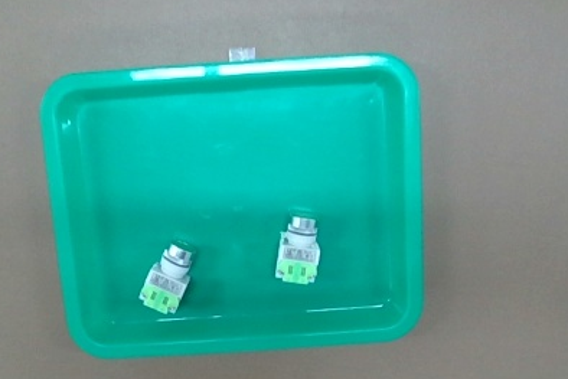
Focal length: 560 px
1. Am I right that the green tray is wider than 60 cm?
no
